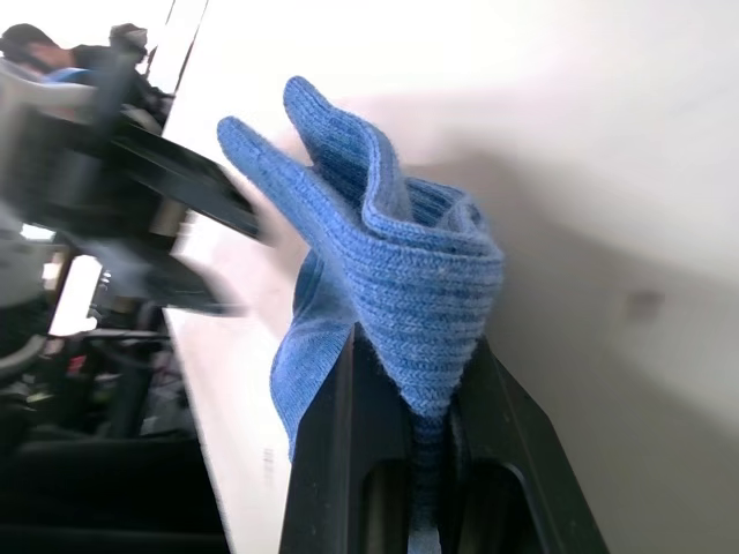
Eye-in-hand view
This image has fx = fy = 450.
point (51, 133) z-depth	16 cm.
point (507, 401) z-depth	6 cm.
point (450, 417) z-depth	6 cm.
point (455, 301) z-depth	6 cm.
point (326, 189) z-depth	8 cm.
point (625, 285) z-depth	9 cm.
